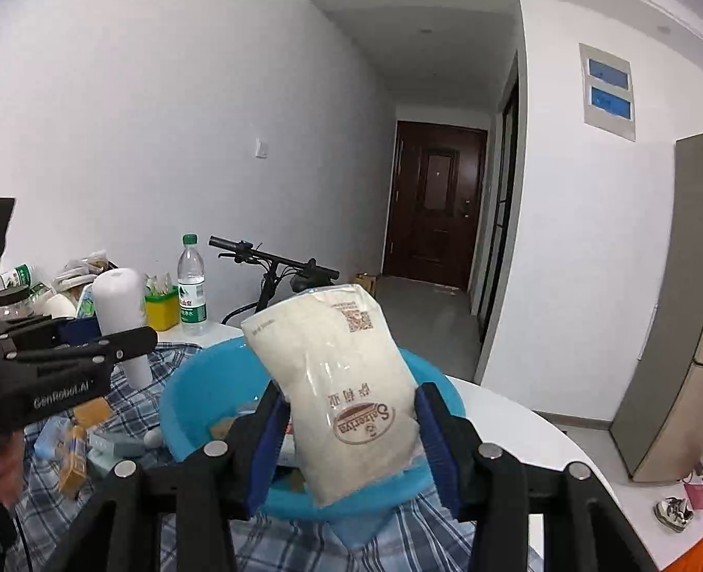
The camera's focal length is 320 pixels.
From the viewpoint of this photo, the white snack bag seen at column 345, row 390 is 4.2 in away.
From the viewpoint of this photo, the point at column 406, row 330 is 108.2 in away.
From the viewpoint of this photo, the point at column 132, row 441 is 11.2 in away.
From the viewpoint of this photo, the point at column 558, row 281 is 52.3 in away.
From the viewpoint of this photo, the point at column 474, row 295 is 132.7 in away.
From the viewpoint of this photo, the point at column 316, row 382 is 4.2 in away.
